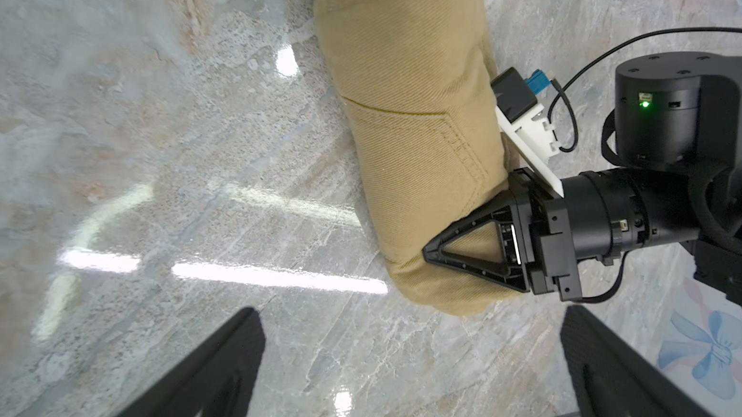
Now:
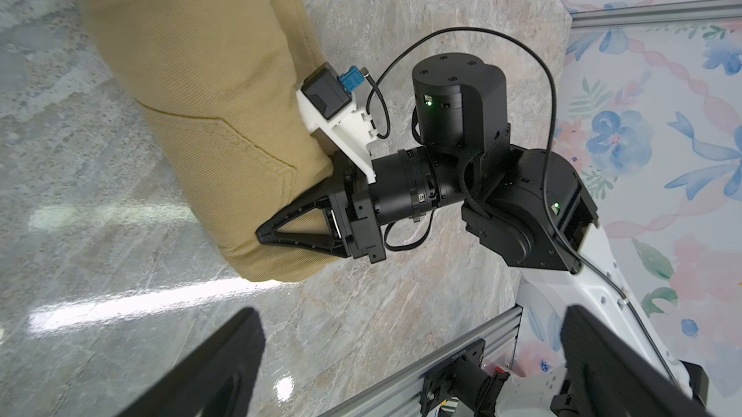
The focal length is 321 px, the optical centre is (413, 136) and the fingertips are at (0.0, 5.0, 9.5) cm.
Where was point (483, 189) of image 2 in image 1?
[727, 222]
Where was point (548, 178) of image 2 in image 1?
out of view
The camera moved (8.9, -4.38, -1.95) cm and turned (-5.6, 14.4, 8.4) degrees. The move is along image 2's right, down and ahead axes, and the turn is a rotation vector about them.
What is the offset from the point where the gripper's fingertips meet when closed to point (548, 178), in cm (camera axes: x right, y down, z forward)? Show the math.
Same point in image 1: out of view, so can't triangulate
Depth ≈ 24.9 cm
Right of the camera ≈ 10.5 cm
Down from the camera ≈ 3.0 cm
Offset = (right, down, depth) - fingertips = (10.5, 3.0, 24.9) - (0.0, 5.0, 9.5) = (10.5, -2.0, 15.4) cm
Is that point where the fingertips would close? no
